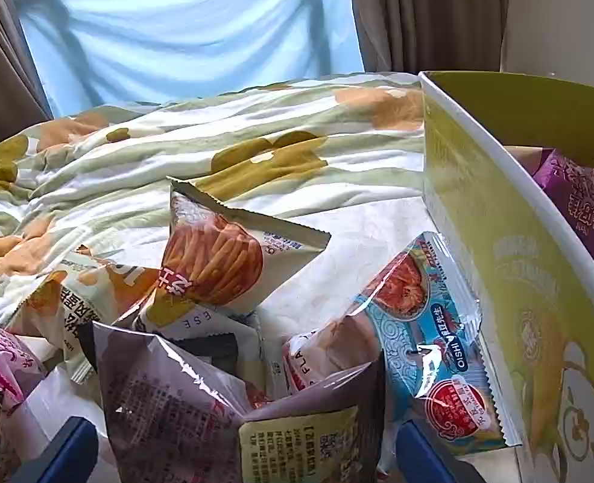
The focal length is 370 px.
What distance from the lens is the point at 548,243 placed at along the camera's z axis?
0.411 feet

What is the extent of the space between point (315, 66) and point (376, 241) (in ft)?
4.203

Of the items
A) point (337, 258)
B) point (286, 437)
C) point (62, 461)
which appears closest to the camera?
point (62, 461)

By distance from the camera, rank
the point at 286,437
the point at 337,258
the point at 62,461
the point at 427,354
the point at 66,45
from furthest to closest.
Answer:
1. the point at 66,45
2. the point at 337,258
3. the point at 427,354
4. the point at 286,437
5. the point at 62,461

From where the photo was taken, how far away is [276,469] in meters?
0.095

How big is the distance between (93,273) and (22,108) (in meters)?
1.325

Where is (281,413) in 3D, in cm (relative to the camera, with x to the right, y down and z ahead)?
(-0.4, 5.0, 10.1)

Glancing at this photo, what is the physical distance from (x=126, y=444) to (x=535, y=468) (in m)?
0.192

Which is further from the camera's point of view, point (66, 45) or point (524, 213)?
point (66, 45)

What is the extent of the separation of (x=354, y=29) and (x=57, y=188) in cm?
119.0

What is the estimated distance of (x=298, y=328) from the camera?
0.242m

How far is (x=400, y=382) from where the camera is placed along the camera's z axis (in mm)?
131

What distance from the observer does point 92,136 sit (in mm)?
950

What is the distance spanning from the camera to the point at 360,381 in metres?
0.106

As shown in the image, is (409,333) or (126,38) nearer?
(409,333)

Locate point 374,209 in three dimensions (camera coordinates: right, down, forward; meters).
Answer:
(0.071, -0.031, 0.337)

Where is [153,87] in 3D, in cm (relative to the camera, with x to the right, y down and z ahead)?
(-53.7, -64.3, 131.9)

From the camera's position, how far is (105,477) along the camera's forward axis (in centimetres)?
15.5

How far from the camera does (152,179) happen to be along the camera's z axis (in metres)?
0.794

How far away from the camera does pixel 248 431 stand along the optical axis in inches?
3.89

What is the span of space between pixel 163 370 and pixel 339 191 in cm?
54.5

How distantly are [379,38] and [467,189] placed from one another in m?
1.205

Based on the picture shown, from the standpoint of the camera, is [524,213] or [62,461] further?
[524,213]
